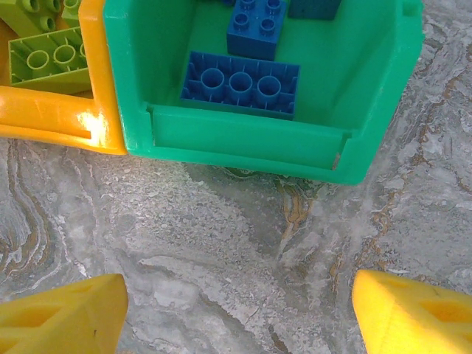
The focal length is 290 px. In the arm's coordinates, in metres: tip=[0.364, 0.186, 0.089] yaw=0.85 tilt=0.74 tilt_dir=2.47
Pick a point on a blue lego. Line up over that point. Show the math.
Blue lego: pixel (222, 82)
Where the gripper would land: (246, 277)
Gap right in the picture ~ -0.010 m
Gap up in the picture ~ 0.104 m
Picture right, in the arm's axes = (cos(yaw), sin(yaw)) = (cos(0.85), sin(0.85)) = (0.660, 0.751)
Picture up, in the arm's axes = (-sin(yaw), cos(yaw)) = (-0.751, 0.660)
Move = gap right * picture right + gap up * picture up = -0.010 * (0.660, 0.751) + 0.104 * (-0.751, 0.660) = (-0.085, 0.061) m
New position = tip + move = (0.364, 0.186) + (-0.085, 0.061) = (0.279, 0.247) m
Length of the move = sqrt((-0.085)**2 + 0.061**2) = 0.105 m
Lined up to begin with (within 0.02 m)? 0.105 >= 0.02, so no
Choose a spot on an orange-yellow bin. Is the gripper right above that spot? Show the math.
Orange-yellow bin: pixel (84, 122)
Where the gripper would land: (246, 277)
Gap right in the picture ~ -0.077 m
Gap up in the picture ~ 0.075 m
Picture right, in the arm's axes = (cos(yaw), sin(yaw)) = (cos(0.85), sin(0.85)) = (0.660, 0.751)
Picture up, in the arm's axes = (-sin(yaw), cos(yaw)) = (-0.751, 0.660)
Move = gap right * picture right + gap up * picture up = -0.077 * (0.660, 0.751) + 0.075 * (-0.751, 0.660) = (-0.107, -0.008) m
New position = tip + move = (0.364, 0.186) + (-0.107, -0.008) = (0.257, 0.178) m
Length of the move = sqrt((-0.107)**2 + (-0.008)**2) = 0.107 m
Lined up (within 0.02 m)? 0.107 >= 0.02, so no
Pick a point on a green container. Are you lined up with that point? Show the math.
Green container: pixel (358, 58)
Where the gripper would land: (246, 277)
Gap right in the picture ~ 0.061 m
Gap up in the picture ~ 0.107 m
Picture right, in the arm's axes = (cos(yaw), sin(yaw)) = (cos(0.85), sin(0.85)) = (0.660, 0.751)
Picture up, in the arm's axes = (-sin(yaw), cos(yaw)) = (-0.751, 0.660)
Move = gap right * picture right + gap up * picture up = 0.061 * (0.660, 0.751) + 0.107 * (-0.751, 0.660) = (-0.040, 0.116) m
New position = tip + move = (0.364, 0.186) + (-0.040, 0.116) = (0.324, 0.302) m
Length of the move = sqrt((-0.040)**2 + 0.116**2) = 0.123 m
Lined up (within 0.02 m)? 0.123 >= 0.02, so no
